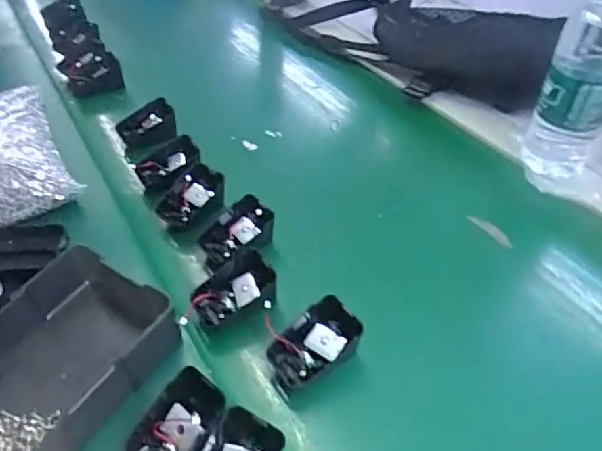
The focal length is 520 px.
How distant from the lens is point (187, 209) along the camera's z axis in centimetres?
51.0

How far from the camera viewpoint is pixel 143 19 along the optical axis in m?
1.009

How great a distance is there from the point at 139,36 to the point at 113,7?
0.079 meters

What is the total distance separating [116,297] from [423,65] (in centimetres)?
49.4

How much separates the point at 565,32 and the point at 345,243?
444 mm

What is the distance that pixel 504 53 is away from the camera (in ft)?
2.187

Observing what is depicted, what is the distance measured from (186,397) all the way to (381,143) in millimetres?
460

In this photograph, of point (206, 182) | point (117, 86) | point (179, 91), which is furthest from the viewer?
point (179, 91)

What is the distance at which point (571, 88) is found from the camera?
0.489 meters

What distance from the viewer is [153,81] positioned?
122.8cm

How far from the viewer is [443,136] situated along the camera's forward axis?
2.060 ft

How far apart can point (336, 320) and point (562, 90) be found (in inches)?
12.35

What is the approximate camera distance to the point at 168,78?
1171mm

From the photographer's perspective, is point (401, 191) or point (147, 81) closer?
point (401, 191)

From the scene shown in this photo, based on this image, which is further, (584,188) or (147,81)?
(147,81)

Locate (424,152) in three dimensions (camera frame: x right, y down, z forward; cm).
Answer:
(15.7, -9.3, 66.2)

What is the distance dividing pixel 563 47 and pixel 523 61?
16.4cm

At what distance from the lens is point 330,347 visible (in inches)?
16.03

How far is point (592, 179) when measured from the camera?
55.4 centimetres

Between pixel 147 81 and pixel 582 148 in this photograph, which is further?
pixel 147 81

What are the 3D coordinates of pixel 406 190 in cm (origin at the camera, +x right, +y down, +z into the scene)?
(14.3, -4.8, 71.4)

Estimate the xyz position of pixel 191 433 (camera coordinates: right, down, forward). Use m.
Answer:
(-0.071, 0.135, 0.349)

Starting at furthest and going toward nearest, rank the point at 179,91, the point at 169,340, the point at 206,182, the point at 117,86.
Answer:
the point at 179,91 > the point at 117,86 > the point at 206,182 > the point at 169,340
